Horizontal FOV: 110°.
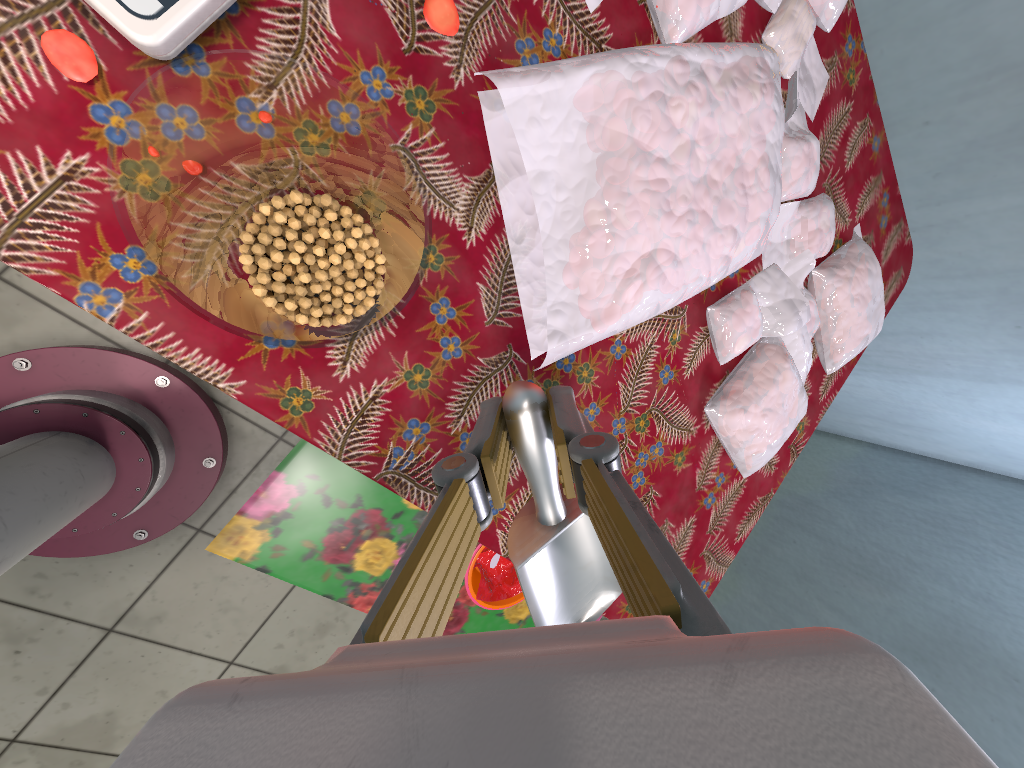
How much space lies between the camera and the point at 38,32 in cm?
20.3

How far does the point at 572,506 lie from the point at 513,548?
0.134ft

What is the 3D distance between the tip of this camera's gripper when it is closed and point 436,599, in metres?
0.089

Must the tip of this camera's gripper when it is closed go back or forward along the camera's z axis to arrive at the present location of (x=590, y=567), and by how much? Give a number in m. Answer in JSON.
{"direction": "forward", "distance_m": 0.086}

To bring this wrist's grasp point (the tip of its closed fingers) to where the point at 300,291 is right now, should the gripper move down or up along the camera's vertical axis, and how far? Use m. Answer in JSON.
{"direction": "up", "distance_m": 0.086}

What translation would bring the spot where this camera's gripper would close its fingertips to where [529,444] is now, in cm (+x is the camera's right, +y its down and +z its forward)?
(0.0, 0.7, -0.3)

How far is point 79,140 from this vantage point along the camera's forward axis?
216mm

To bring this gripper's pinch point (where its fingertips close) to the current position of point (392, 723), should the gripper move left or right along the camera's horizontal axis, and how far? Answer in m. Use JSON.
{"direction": "left", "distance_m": 0.022}

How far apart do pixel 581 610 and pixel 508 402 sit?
205 mm

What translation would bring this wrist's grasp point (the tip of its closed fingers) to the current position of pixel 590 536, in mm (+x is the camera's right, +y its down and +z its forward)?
(44, 82, 72)

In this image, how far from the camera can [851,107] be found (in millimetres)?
519

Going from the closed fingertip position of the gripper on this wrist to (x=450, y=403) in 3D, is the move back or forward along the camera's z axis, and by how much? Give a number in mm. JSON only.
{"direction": "forward", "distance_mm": 171}

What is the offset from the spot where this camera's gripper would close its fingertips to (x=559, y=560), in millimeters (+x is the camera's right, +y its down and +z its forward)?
(24, 100, 76)

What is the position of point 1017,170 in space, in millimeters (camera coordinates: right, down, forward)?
(886, -374, 633)

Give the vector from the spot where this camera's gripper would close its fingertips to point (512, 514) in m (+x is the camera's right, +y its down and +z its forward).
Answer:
(-0.008, 0.121, 0.223)

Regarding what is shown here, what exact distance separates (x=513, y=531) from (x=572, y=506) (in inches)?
1.44

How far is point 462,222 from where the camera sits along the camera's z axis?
31.8 cm

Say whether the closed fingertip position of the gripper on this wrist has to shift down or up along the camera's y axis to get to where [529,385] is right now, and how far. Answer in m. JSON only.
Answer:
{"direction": "up", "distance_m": 0.020}

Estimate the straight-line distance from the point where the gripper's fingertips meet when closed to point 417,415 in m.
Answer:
0.186

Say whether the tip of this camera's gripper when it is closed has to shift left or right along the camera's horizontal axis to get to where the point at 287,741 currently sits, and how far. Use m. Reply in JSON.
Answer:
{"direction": "left", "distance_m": 0.035}
